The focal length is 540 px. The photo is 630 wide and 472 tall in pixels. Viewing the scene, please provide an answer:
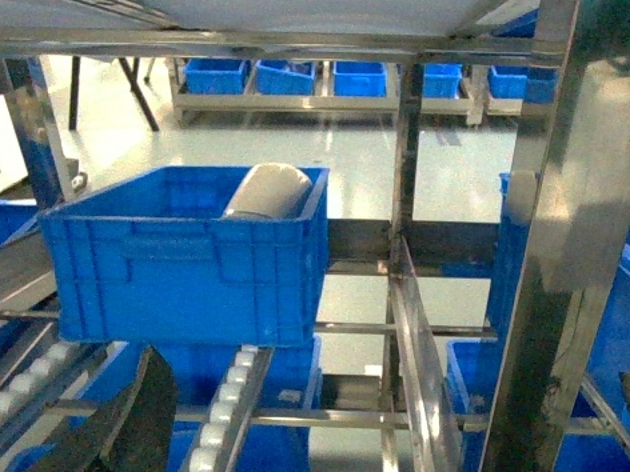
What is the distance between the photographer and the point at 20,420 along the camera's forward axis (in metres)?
0.571

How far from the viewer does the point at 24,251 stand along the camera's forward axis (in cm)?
95.2

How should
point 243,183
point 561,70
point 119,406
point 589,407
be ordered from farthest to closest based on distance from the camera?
point 243,183
point 589,407
point 561,70
point 119,406

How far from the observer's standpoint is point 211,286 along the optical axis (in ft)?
2.099

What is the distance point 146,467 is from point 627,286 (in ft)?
1.659

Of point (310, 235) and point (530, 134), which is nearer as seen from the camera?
point (530, 134)

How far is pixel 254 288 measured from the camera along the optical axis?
639 mm

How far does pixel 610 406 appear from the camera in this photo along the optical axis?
497 mm

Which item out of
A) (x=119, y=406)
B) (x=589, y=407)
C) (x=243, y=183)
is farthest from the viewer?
(x=243, y=183)

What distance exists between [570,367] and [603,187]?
0.085 metres

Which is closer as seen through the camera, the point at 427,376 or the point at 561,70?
the point at 561,70

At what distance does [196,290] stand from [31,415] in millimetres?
216

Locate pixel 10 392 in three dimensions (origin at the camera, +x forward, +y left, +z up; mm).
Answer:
(596, 328, -170)

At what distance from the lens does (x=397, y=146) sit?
957 mm

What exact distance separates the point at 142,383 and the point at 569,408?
213 millimetres

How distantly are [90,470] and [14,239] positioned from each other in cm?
97.7

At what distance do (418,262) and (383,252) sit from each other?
0.226 ft

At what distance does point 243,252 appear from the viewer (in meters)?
0.624

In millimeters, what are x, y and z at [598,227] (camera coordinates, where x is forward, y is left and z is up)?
(193, -106, 3)

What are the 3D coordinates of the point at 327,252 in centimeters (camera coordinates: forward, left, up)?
(102.3, -2.5, -3.2)

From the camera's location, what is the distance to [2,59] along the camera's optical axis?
0.926 metres

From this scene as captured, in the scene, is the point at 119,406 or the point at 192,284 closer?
the point at 119,406

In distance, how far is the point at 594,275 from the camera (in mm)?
203
